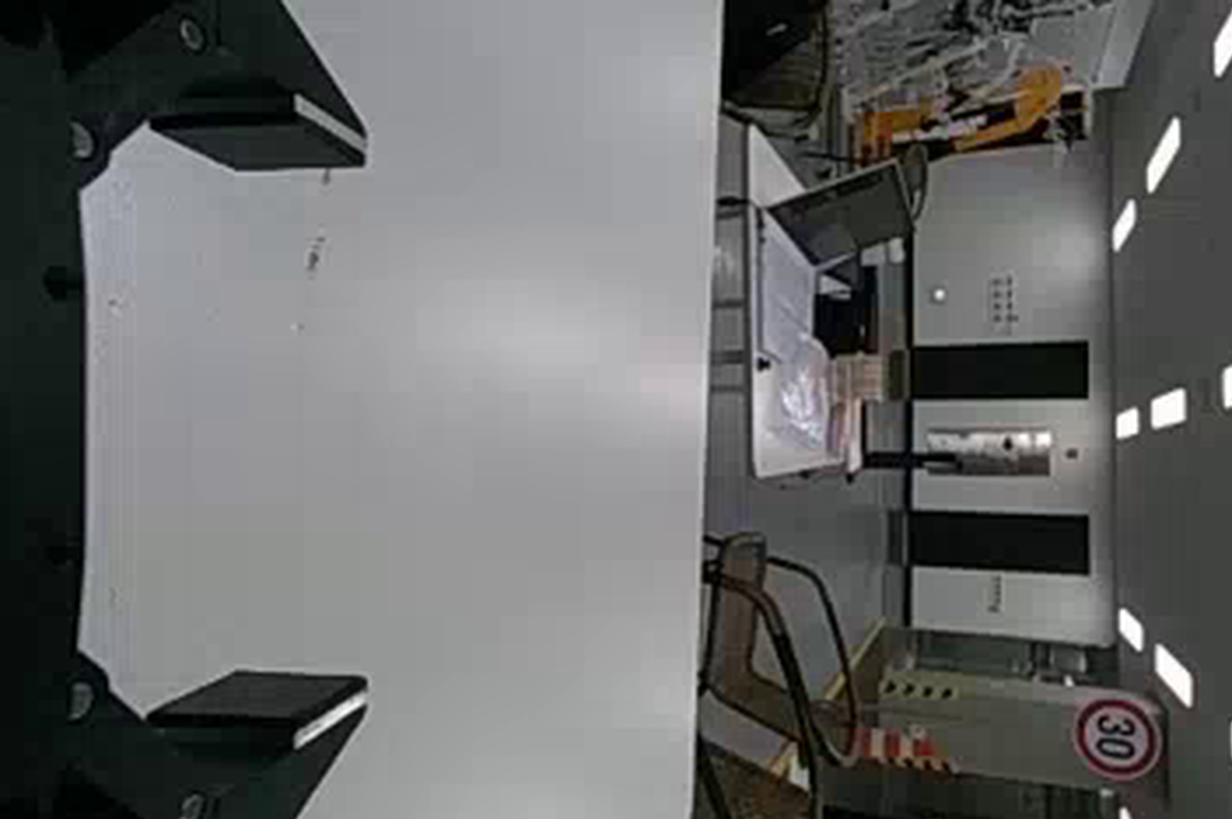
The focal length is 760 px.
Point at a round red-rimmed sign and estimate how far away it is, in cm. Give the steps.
Location: (1121, 743)
Edges: (1118, 698), (1118, 778)
Span in the image = 778 − 698 = 80 px
Actual span ≈ 45.1 cm
Distance from the camera = focal length × actual span / span in the image = 760 × 45.1 / 80 = 428.4 cm
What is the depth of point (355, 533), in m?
0.332
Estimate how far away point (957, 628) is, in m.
9.257
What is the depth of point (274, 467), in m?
0.296
